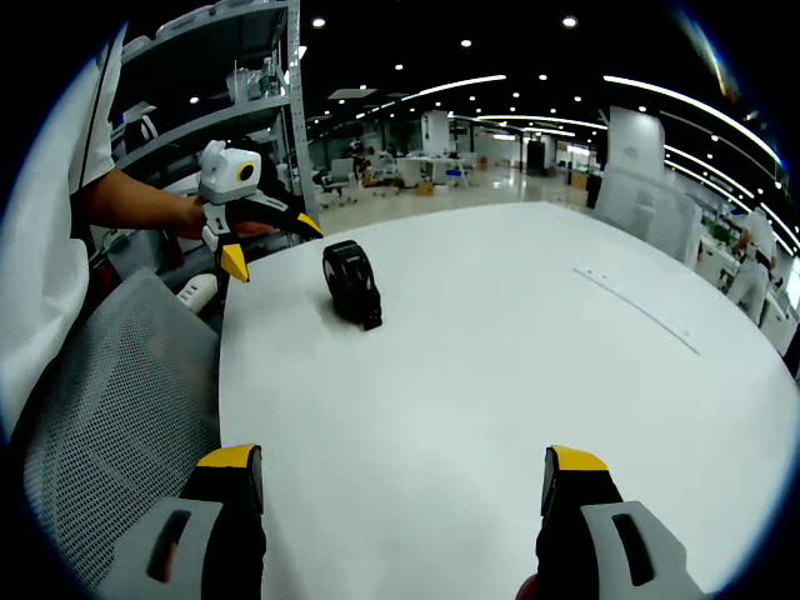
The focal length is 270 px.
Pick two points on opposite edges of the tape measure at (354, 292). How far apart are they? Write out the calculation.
Physical size ≈ 10.7 cm
Endpoints: (338, 243), (366, 328)
Size in the image = √((366 - 338)² + (328 - 243)²) = 89 px
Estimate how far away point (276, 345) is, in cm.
28.7
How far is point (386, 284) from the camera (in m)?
0.378
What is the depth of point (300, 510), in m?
0.140
